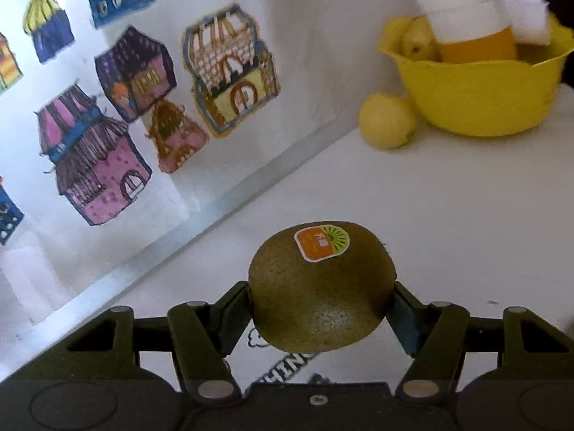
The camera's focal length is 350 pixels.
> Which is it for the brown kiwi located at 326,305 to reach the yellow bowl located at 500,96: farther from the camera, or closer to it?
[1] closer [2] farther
2
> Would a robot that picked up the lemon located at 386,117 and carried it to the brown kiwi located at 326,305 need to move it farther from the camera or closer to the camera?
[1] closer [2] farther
1
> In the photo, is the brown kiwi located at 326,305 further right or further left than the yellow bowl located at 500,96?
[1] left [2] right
1
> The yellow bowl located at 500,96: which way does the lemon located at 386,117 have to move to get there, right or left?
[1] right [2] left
1
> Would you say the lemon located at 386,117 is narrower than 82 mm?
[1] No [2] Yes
2
